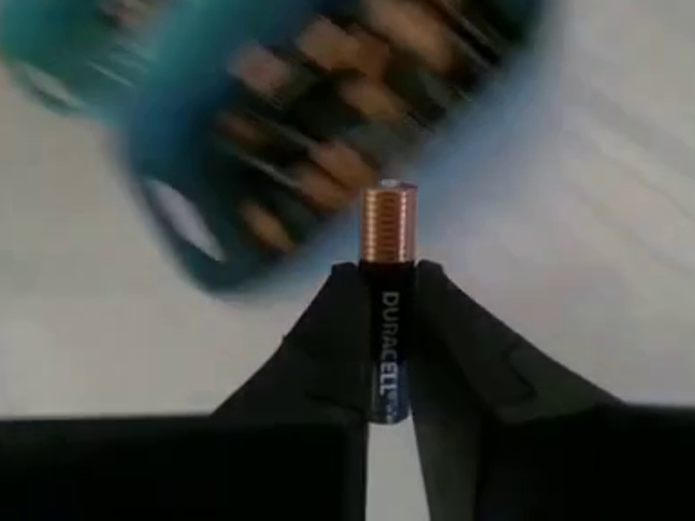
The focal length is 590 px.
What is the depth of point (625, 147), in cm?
21.7
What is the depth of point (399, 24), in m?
0.233
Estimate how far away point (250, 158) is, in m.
0.257
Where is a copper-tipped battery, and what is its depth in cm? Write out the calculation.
Pixel: (390, 201)
Endpoints: (383, 422), (388, 180)
Apparent size = √((388 − 383)² + (422 − 180)²) = 242 px
Actual size ≈ 4.0 cm
Depth = focal length × actual size / apparent size = 590 × 4.0 / 242 = 9.8 cm
